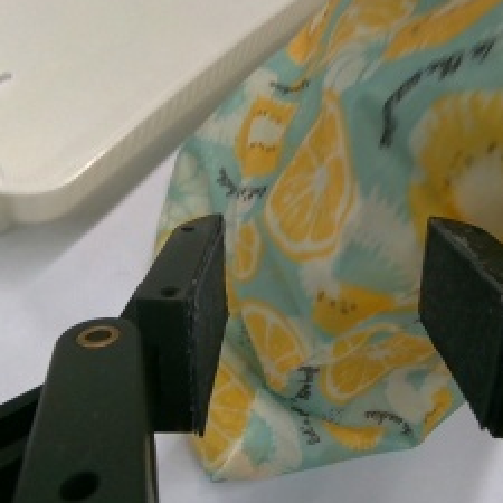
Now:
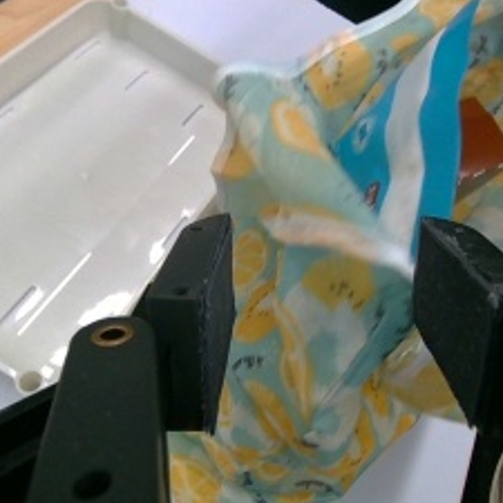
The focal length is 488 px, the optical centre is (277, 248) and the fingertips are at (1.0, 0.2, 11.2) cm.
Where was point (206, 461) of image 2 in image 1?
[235, 360]
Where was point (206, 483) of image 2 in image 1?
[233, 391]
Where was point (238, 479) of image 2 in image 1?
[288, 386]
